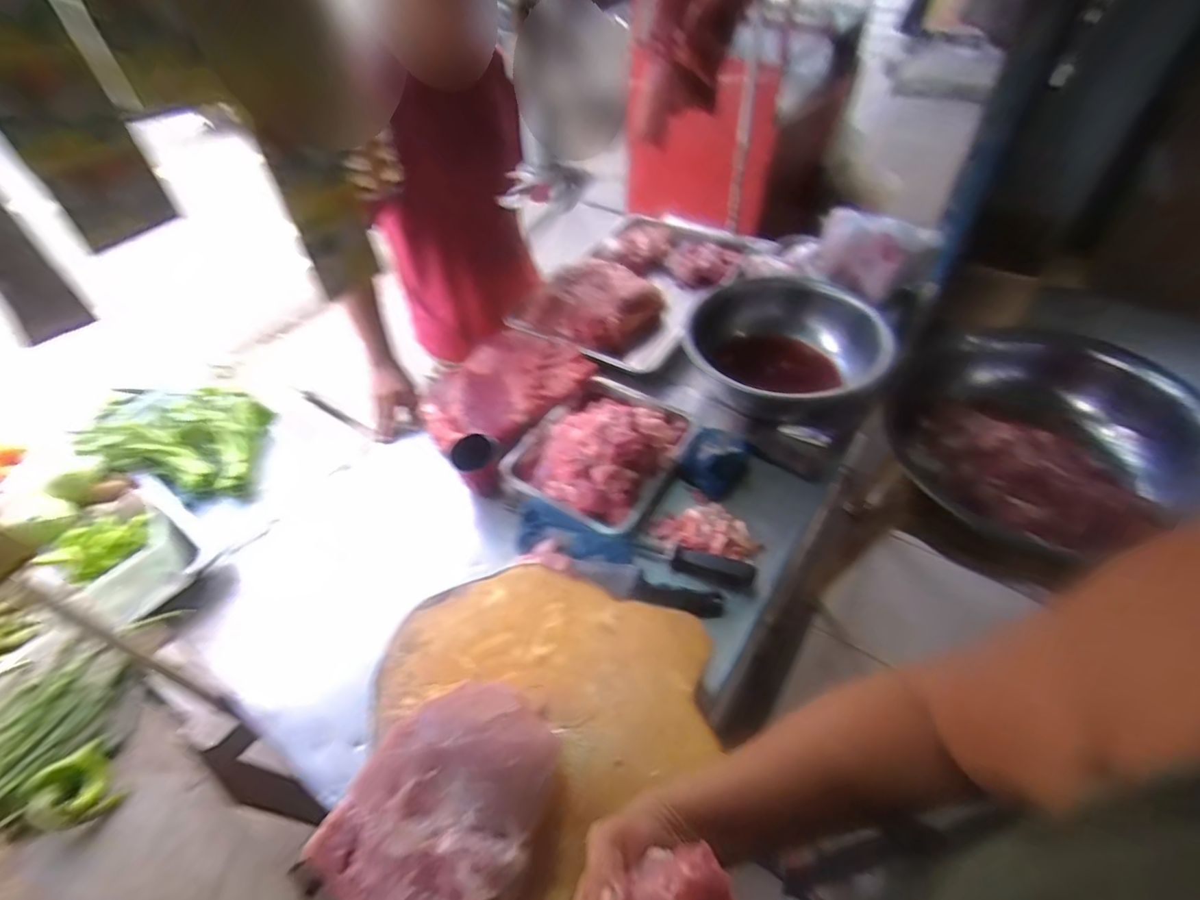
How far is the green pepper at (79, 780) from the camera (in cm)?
52.0
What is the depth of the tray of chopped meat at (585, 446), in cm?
95.5
